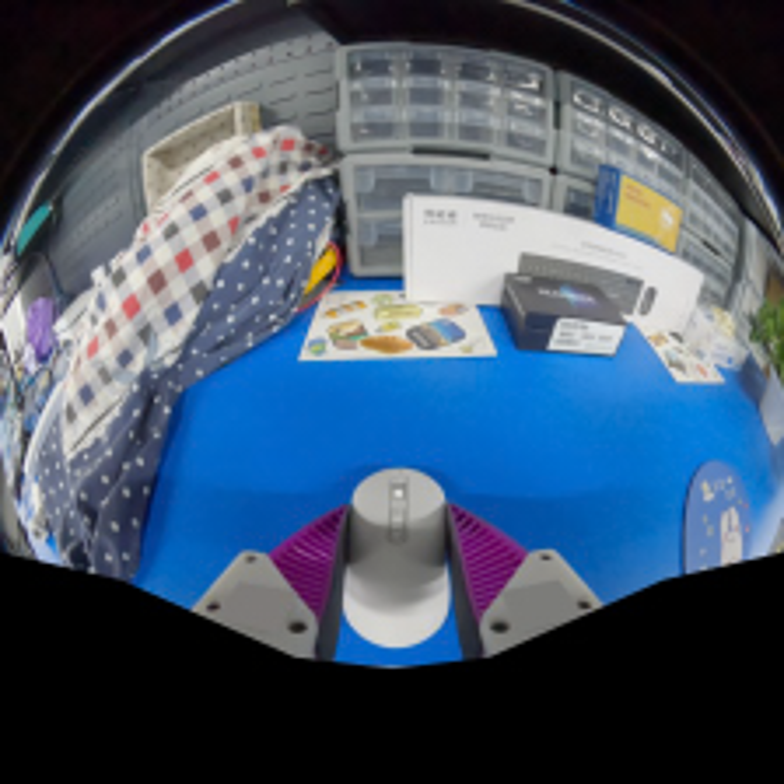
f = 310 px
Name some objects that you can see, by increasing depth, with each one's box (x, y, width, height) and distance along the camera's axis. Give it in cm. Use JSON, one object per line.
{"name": "black box", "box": [500, 273, 126, 84], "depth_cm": 28.2}
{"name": "clear plastic drawer organizer", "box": [553, 175, 42, 45], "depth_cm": 30.2}
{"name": "white keyboard box", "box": [402, 196, 302, 136], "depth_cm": 32.9}
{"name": "clear plastic drawer organizer", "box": [340, 154, 213, 122], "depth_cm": 33.1}
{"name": "food sticker sheet", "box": [301, 290, 196, 70], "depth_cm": 35.7}

